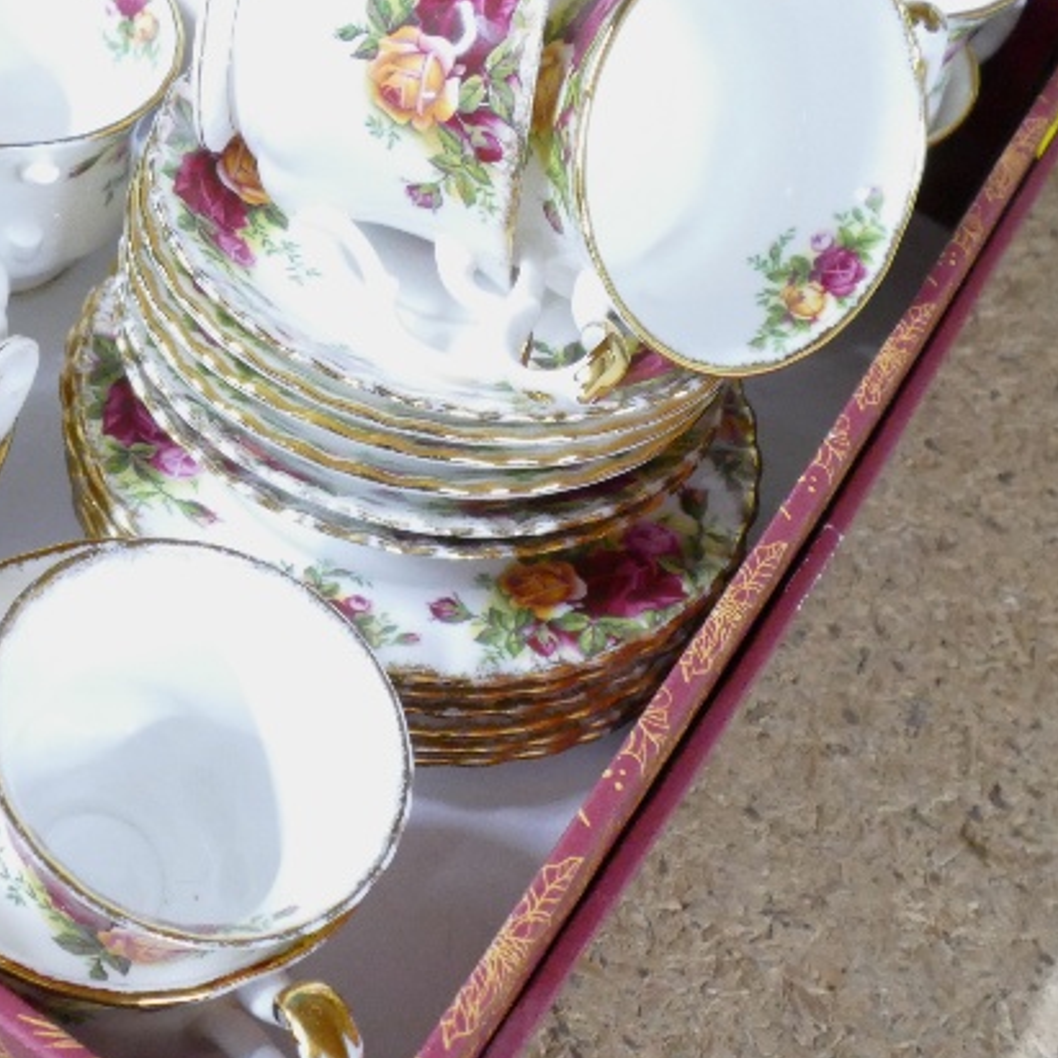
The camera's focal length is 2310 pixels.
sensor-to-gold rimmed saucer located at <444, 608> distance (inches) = 20.5
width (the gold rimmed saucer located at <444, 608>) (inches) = 5.7
